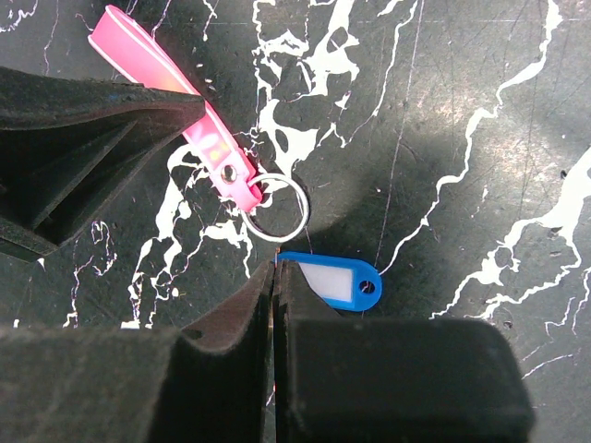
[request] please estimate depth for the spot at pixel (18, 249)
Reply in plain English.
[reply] I'd say 11.3cm.
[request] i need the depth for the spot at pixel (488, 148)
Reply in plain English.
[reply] I'd say 12.4cm.
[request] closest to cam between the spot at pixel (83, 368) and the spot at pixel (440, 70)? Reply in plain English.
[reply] The spot at pixel (83, 368).
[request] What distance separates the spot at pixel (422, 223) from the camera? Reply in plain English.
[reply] It's roughly 13.6cm from the lens.
